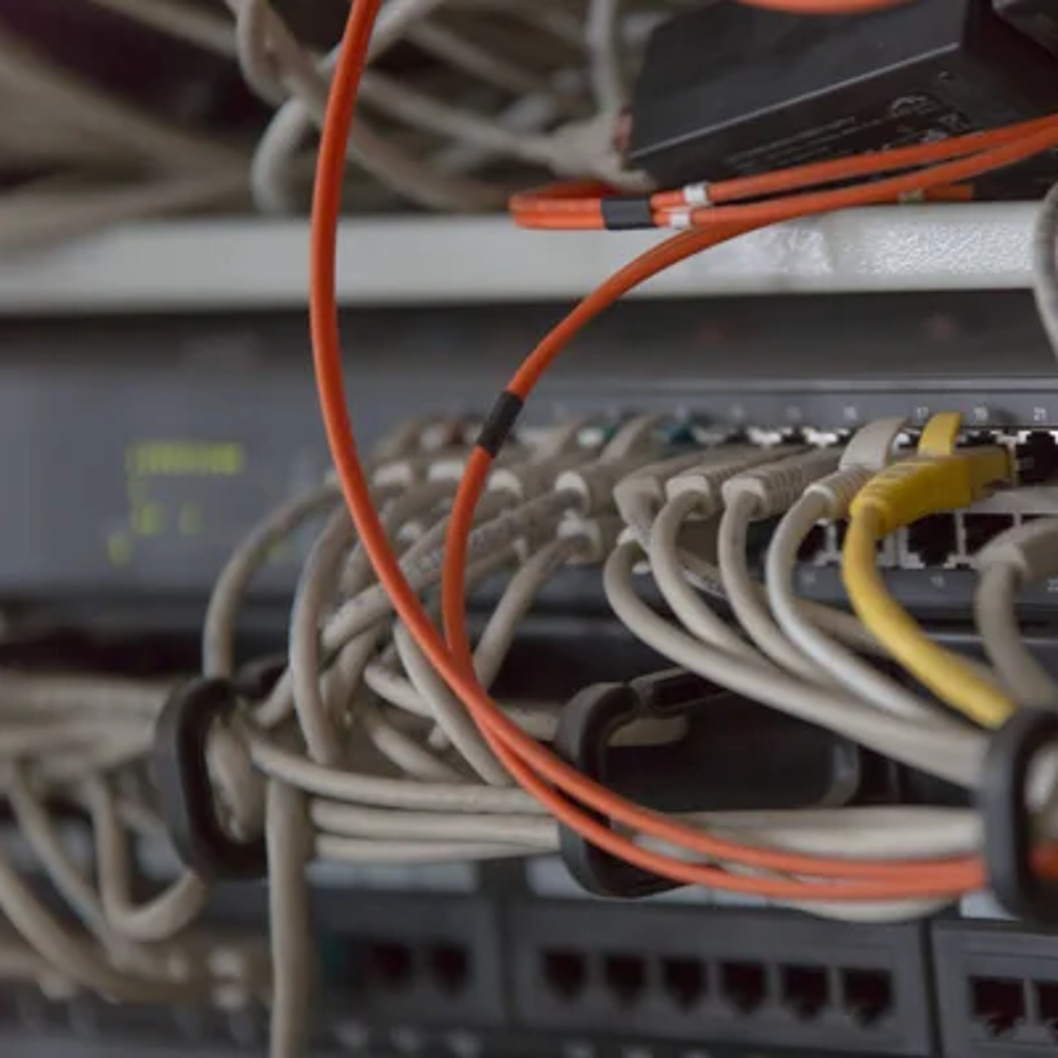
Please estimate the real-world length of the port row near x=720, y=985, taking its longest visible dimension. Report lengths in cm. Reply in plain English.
Maybe 8.4 cm.

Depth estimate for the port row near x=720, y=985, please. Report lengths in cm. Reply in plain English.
Maybe 75.7 cm.

